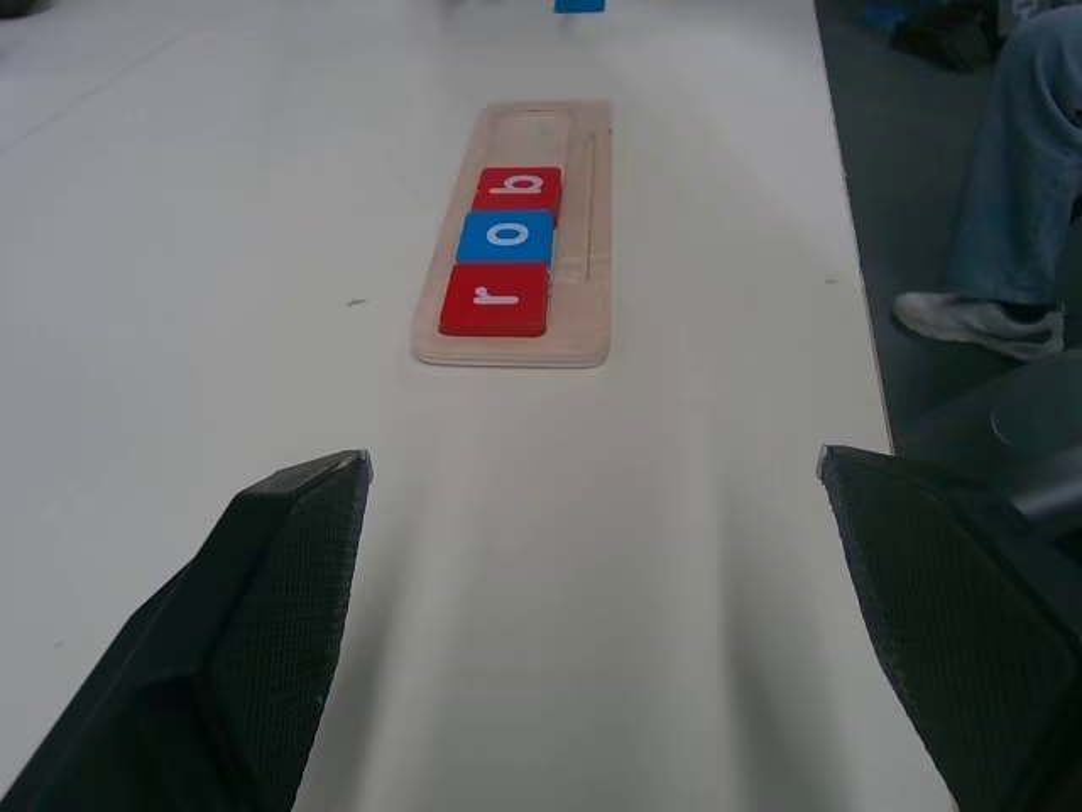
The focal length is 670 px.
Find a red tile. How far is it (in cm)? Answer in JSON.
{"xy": [494, 300], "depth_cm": 19.5}
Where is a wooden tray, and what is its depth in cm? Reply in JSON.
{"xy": [550, 134], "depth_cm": 27.1}
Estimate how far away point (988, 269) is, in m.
1.045
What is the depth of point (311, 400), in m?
0.182
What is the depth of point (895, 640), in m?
0.083
